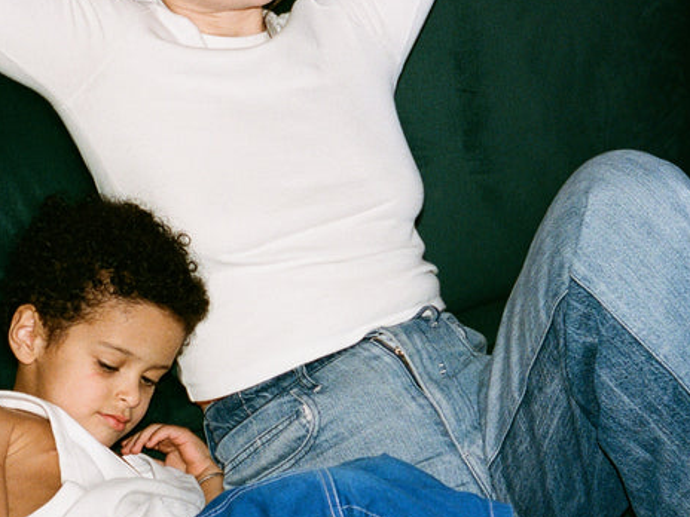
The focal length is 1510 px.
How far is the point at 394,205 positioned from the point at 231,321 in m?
0.24

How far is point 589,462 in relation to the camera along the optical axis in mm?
1548

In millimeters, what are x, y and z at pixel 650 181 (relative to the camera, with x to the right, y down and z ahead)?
(288, -73, 1440)

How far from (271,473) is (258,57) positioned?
0.46m

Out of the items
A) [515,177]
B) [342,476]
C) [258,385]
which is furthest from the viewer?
[515,177]

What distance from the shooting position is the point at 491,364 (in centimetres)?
158

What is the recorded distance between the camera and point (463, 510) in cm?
136

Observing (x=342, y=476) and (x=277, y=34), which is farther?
(x=277, y=34)

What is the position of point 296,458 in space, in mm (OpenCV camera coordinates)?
(-49, 203, 1538)

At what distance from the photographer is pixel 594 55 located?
82.5 inches

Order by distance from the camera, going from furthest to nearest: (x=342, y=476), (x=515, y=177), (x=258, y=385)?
(x=515, y=177)
(x=258, y=385)
(x=342, y=476)

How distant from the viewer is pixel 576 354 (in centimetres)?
144

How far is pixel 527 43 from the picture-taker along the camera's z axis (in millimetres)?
2017

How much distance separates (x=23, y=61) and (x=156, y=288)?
10.9 inches

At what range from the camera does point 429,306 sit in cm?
170

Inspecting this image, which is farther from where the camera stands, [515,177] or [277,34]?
[515,177]

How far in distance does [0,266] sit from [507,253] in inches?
29.5

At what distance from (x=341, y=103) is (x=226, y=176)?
0.57ft

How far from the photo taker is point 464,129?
196cm

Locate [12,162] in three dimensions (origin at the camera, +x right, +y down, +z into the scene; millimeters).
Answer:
(-349, -101, 1572)

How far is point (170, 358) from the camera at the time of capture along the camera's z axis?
1.55m

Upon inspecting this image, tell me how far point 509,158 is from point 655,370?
0.64m
